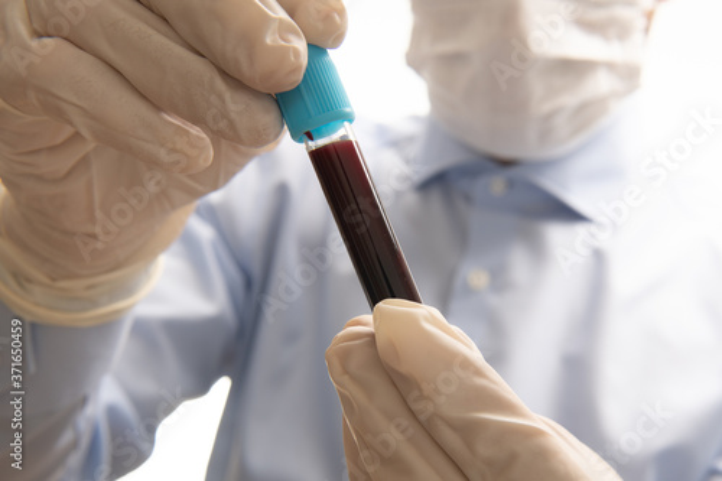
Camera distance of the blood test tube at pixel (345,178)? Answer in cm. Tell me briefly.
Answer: The depth of the blood test tube at pixel (345,178) is 29 cm.
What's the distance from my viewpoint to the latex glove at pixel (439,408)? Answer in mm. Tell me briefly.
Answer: The distance between the lens and the latex glove at pixel (439,408) is 283 mm.
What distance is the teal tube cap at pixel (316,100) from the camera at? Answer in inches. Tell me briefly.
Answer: The distance between the lens and the teal tube cap at pixel (316,100) is 11 in.
